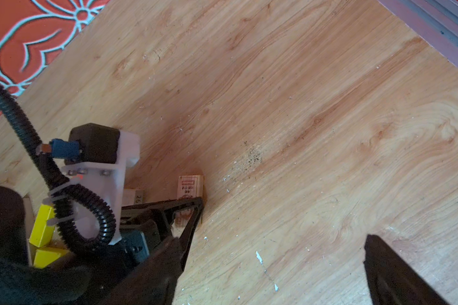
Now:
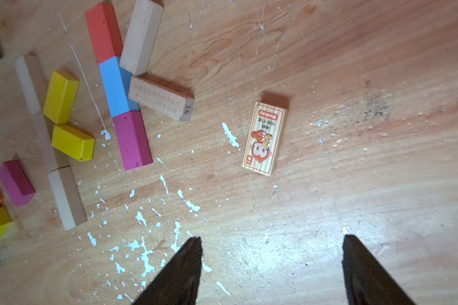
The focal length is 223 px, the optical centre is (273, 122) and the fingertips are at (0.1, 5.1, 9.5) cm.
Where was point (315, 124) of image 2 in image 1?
[222, 180]
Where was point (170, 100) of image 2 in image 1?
[126, 195]
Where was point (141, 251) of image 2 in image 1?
out of view
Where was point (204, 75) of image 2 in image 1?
[149, 171]
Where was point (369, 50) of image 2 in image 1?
[241, 124]
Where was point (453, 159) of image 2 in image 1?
[304, 173]
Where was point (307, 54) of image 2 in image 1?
[209, 137]
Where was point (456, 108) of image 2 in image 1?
[295, 141]
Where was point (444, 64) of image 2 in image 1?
[281, 119]
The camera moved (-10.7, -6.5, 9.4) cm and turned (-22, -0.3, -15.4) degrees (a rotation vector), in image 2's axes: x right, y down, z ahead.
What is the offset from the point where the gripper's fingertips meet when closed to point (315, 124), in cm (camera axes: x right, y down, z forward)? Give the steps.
Match in image 1: (222, 180)
Lens distortion: small
Corrected for the turn = (222, 180) rotated by (22, 0.3, 15.4) degrees = (222, 79)
Parallax in x = 222 − 315 = -93 px
Pixels from centre = 222 − 273 = -51 px
Depth = (focal length × move right − pixels from centre × move ahead) / parallax = (223 × (-10.7) − (-51) × 9.4) / (-93) = (-2386.1 − (-479.4)) / (-93) = -1906.7 / (-93) = 20.5 cm
Right of the camera = (x − centre x) × depth / focal length = (315 − 273) × 20.5 / 223 = 3.9 cm
Down from the camera = (y − centre y) × depth / focal length = (124 − 122) × 20.5 / 223 = 0.2 cm
Offset = (right, down, depth) − fingertips = (3.9, 0.2, 20.5) − (0.1, 5.1, 9.5) = (3.8, -4.9, 11.0) cm
Between the fingers? no
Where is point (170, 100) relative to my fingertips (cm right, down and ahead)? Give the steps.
Match in image 1: (126, 195)
Lens distortion: small
Corrected for the turn = (126, 195) rotated by (22, 0.3, 15.4) degrees = (128, 68)
Parallax in x = 128 − 170 = -42 px
Pixels from centre = 128 − 273 = -145 px
Depth = (focal length × move right − pixels from centre × move ahead) / parallax = (223 × (-10.7) − (-145) × 9.4) / (-42) = (-2386.1 − (-1363)) / (-42) = -1023.1 / (-42) = 24.4 cm
Right of the camera ≈ -11.3 cm
Down from the camera ≈ -2.2 cm
Offset = (right, down, depth) − fingertips = (-11.3, -2.2, 24.4) − (0.1, 5.1, 9.5) = (-11.4, -7.3, 14.9) cm
Between the fingers? no
